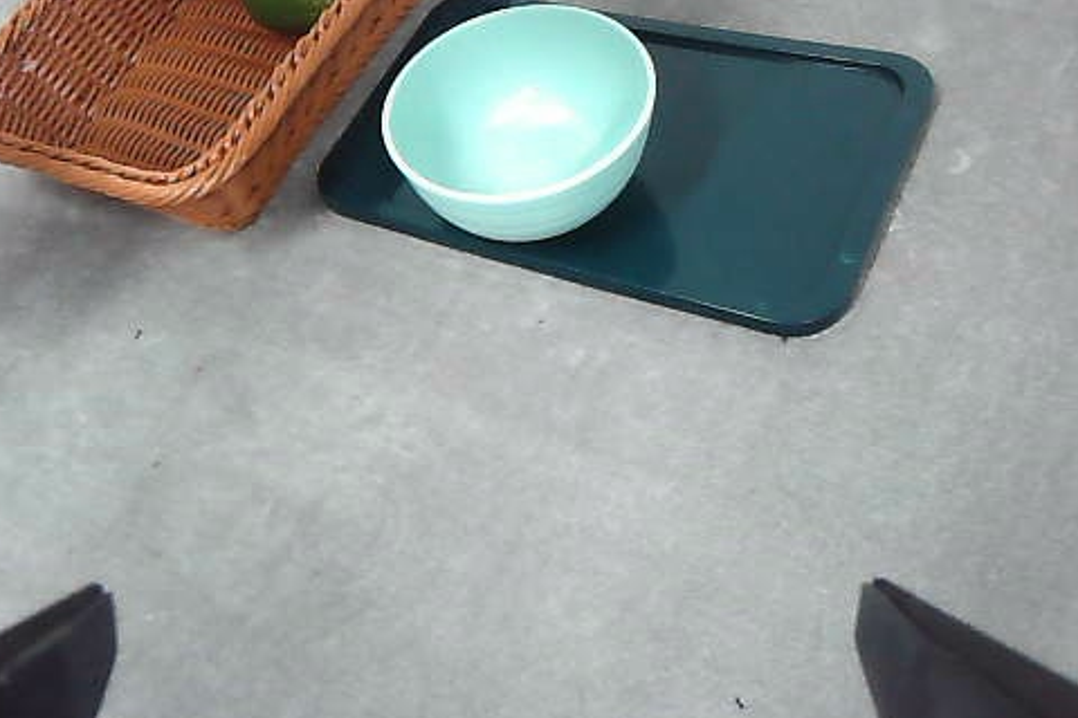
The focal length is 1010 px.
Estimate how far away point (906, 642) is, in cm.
10.9
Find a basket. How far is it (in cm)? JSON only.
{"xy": [131, 84], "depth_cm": 57.7}
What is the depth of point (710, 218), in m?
0.451
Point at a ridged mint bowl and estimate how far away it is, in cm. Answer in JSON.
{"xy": [519, 115], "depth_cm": 49.0}
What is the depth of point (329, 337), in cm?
46.5
